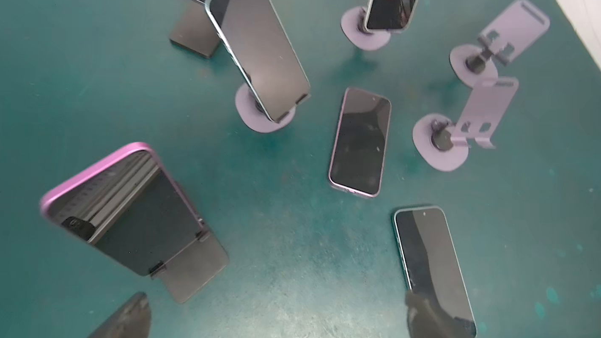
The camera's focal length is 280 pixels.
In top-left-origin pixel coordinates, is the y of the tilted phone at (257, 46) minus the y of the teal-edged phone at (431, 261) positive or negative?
negative
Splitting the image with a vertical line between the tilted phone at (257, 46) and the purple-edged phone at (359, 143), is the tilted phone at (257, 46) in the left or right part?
left
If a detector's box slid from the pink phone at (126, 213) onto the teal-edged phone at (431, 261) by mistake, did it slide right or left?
right
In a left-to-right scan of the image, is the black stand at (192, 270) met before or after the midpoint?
before
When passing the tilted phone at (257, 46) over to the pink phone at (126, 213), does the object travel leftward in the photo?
yes
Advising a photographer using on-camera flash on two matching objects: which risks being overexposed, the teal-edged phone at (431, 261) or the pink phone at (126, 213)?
the pink phone
